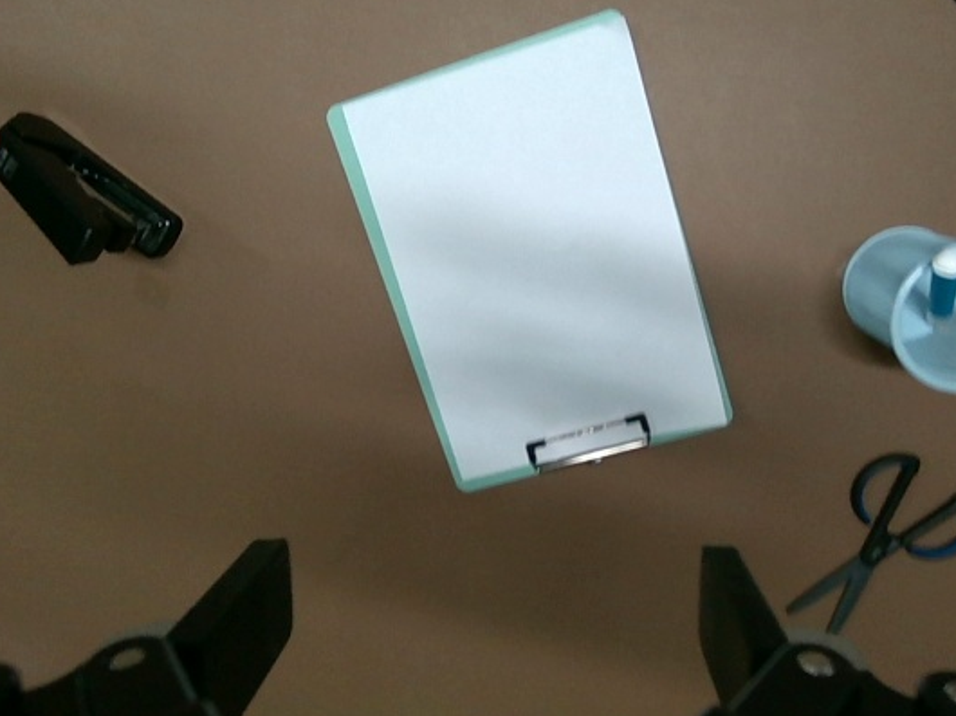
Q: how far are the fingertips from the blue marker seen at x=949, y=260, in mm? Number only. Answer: 325
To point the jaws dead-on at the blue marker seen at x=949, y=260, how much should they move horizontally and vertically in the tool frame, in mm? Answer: 232 right and 60 up
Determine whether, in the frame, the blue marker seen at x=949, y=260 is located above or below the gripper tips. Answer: above
